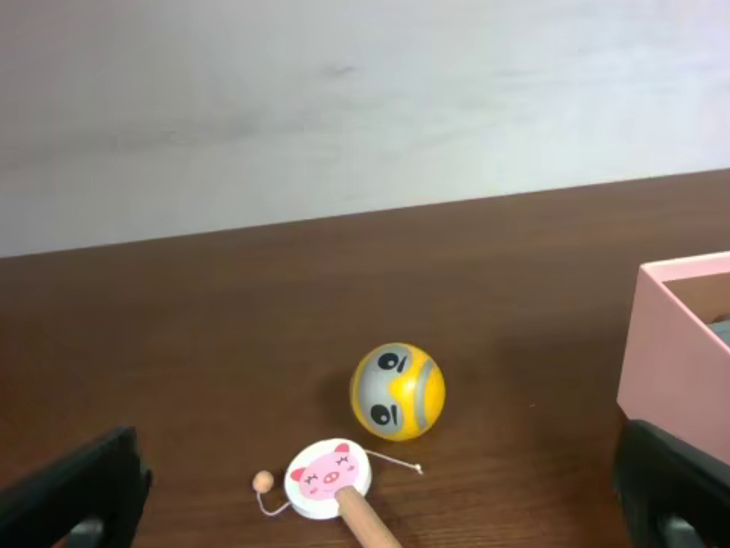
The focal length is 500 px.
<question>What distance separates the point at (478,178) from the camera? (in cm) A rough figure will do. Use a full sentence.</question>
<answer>From the lens, the point at (478,178) is about 62 cm away.</answer>
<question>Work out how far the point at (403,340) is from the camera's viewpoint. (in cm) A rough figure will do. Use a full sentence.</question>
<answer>The range from the camera to the point at (403,340) is 40 cm.</answer>
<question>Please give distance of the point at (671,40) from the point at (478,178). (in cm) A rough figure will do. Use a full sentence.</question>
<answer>The direct distance between the point at (671,40) and the point at (478,178) works out to 26 cm.</answer>
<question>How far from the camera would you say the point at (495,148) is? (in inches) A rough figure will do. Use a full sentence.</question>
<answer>The estimated depth of the point at (495,148) from the camera is 24 in.</answer>
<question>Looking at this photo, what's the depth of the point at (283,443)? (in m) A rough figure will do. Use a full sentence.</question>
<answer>In this image, the depth of the point at (283,443) is roughly 0.32 m.</answer>
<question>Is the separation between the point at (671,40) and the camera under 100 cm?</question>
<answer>Yes.</answer>
